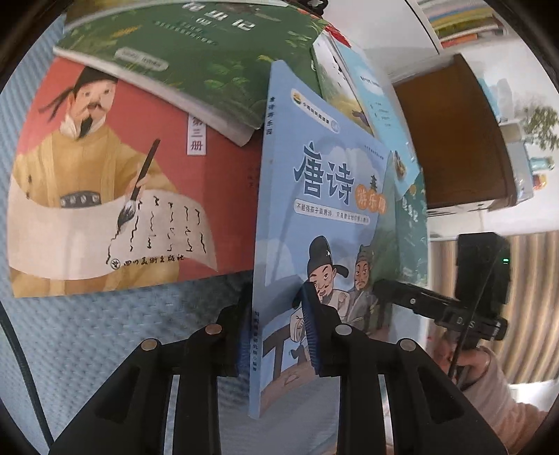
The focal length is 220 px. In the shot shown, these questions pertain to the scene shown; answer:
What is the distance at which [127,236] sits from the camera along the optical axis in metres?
0.083

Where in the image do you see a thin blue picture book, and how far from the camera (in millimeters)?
(314,210), 126 millimeters

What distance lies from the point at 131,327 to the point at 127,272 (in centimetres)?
2.9

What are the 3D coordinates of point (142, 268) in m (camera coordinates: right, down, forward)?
(-0.063, 0.017, 0.086)

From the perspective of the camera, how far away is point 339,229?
14.3 cm

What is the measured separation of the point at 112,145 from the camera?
7.9 centimetres

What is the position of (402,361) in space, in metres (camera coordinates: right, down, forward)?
(0.042, 0.042, 0.053)

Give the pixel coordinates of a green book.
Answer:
(192,53)

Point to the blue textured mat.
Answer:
(87, 333)

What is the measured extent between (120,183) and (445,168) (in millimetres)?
590

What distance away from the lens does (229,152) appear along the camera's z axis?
0.116 meters

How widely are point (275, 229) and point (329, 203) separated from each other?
0.157 feet

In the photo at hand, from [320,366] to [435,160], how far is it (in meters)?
0.558

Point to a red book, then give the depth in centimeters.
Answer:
[122, 175], 8.3 centimeters

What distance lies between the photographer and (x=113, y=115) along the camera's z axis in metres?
0.077

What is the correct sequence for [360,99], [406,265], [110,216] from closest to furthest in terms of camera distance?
[110,216], [360,99], [406,265]

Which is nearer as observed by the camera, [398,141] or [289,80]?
[289,80]

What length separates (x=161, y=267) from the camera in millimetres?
91

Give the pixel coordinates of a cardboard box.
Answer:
(451,140)

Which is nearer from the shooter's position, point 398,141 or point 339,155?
point 339,155

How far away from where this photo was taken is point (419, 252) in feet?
0.935

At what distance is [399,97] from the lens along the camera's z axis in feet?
1.416
